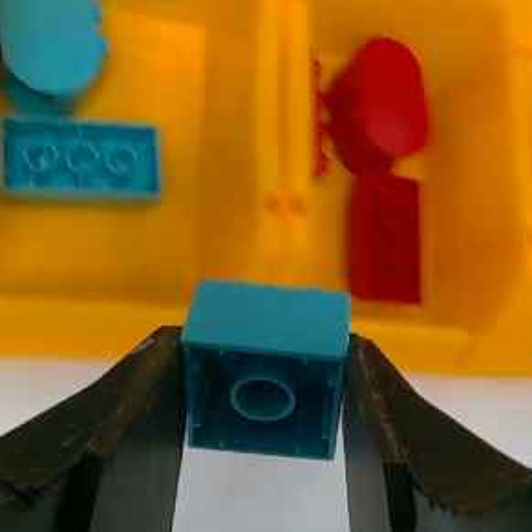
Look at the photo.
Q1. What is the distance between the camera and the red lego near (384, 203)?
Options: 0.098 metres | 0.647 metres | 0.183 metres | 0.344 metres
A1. 0.344 metres

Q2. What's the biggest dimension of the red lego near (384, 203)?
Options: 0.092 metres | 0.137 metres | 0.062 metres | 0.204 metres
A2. 0.062 metres

